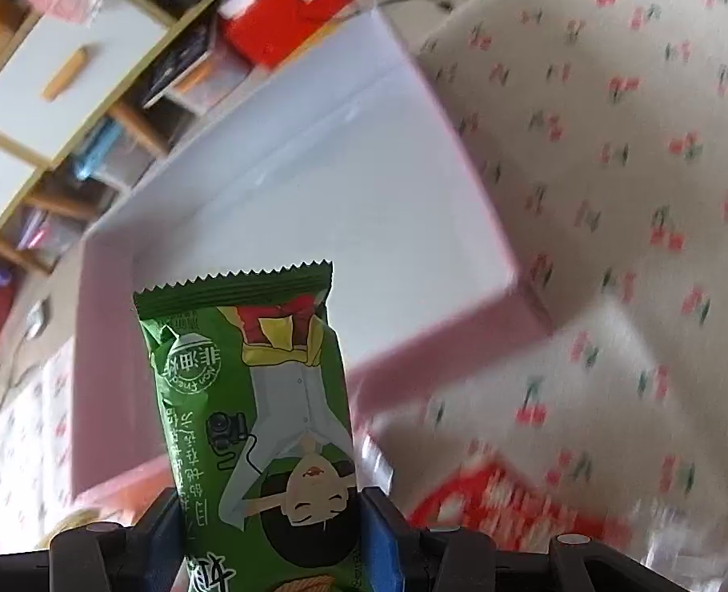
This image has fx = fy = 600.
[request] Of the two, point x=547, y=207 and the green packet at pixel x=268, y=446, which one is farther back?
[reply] Farther: point x=547, y=207
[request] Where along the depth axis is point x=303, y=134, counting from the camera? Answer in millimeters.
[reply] Around 351 mm.
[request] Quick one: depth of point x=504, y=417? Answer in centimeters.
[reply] It's about 21.9 cm away.
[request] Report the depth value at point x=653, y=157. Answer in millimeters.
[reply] Maybe 222 mm.
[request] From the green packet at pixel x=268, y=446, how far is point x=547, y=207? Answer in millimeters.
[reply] That's roughly 173 mm.
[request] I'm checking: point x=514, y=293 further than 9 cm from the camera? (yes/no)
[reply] yes
